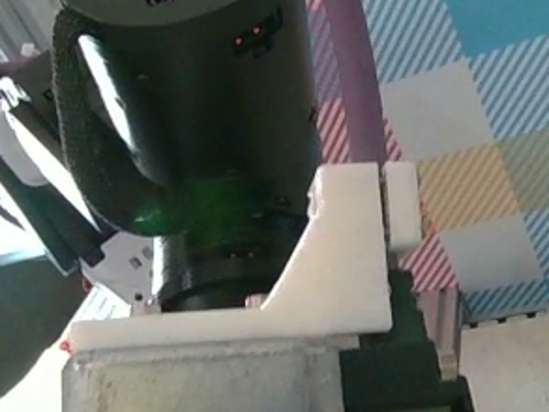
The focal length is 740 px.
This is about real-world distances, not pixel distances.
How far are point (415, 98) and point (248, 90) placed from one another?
20.34 inches

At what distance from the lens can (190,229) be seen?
0.645ft

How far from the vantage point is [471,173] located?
0.695 meters

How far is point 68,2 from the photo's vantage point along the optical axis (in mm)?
160

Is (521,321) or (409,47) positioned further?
(521,321)

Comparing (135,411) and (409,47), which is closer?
(135,411)

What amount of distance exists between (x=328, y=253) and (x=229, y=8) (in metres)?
0.062

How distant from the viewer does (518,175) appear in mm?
684

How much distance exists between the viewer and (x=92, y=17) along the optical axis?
6.11 inches

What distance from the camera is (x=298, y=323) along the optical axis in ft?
0.360

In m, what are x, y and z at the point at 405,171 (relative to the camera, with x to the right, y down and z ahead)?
(0.023, -0.006, 0.127)

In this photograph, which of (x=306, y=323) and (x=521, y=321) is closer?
(x=306, y=323)

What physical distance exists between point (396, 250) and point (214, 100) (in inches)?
2.48

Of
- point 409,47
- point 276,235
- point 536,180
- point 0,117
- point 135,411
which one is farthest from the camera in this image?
point 536,180

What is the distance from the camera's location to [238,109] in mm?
171

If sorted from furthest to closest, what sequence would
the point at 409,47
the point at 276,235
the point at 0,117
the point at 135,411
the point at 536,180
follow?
the point at 536,180 → the point at 409,47 → the point at 0,117 → the point at 276,235 → the point at 135,411

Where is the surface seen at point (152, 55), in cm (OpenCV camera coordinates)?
(-2.6, -3.2, 15.7)

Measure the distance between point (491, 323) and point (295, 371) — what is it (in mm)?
659

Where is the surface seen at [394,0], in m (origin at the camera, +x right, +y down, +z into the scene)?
(0.102, -0.174, 0.614)

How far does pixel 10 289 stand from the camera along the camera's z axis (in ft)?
10.384

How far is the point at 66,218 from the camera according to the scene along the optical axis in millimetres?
482

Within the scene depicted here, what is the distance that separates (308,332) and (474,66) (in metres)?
0.565

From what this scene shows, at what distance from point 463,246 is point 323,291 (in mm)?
663
